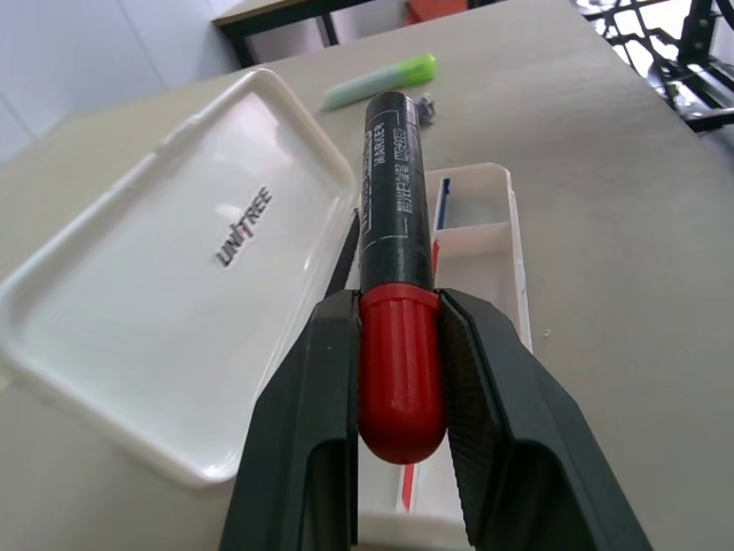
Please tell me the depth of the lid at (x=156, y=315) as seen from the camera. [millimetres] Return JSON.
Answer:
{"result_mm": 147}
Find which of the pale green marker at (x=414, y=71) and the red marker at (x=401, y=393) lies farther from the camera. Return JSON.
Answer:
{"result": "pale green marker"}
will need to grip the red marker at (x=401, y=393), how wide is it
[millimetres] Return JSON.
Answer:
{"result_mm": 16}
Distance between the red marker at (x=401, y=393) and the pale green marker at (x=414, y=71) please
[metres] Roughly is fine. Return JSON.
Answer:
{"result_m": 0.41}
